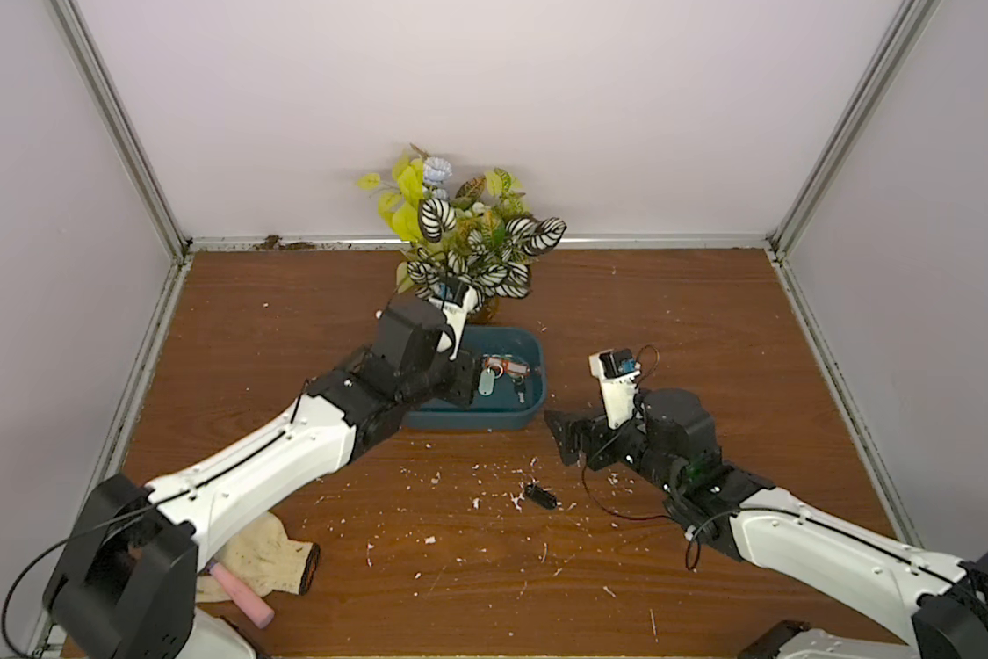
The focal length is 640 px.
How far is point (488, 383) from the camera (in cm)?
102.8
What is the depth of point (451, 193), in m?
1.016
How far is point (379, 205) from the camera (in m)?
1.003
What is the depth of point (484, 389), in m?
1.027
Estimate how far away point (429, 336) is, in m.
0.649
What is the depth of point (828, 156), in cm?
108.8
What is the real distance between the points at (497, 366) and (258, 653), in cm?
54.3
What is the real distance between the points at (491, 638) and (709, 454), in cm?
36.7
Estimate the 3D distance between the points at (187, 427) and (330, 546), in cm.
31.2
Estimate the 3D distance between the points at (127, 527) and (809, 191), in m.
1.177
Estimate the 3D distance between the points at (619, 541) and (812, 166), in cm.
74.7
